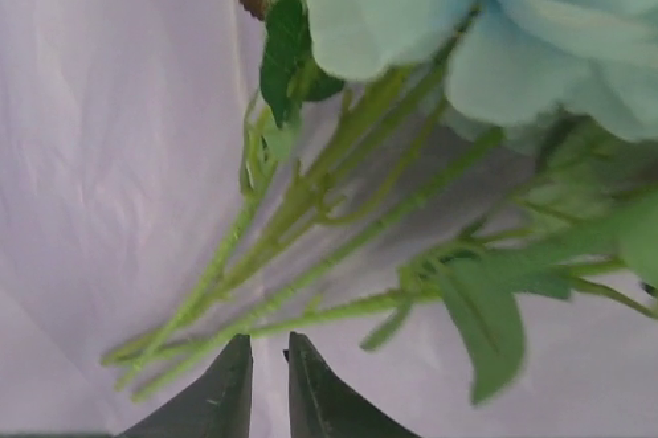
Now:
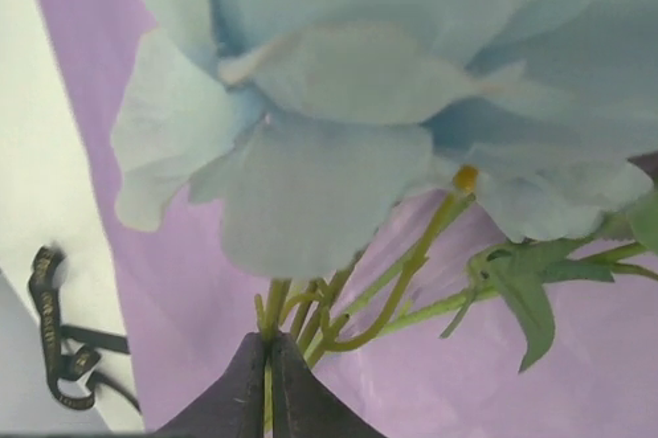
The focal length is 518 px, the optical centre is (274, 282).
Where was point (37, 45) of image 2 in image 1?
out of view
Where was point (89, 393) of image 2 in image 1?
out of view
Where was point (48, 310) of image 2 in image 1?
out of view
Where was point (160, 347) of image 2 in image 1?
[19, 347]
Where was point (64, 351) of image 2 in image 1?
out of view
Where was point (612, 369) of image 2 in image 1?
[553, 392]
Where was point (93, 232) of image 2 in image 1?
out of view
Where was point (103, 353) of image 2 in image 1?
out of view
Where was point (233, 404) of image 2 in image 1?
on the gripper
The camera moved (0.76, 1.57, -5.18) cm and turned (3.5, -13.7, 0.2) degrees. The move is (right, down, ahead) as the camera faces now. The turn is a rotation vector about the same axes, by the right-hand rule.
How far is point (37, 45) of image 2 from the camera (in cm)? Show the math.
In image 1: out of view, so can't triangulate
Estimated depth ≈ 40.8 cm
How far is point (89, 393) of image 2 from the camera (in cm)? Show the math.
In image 1: out of view, so can't triangulate
Estimated depth ≈ 68.0 cm
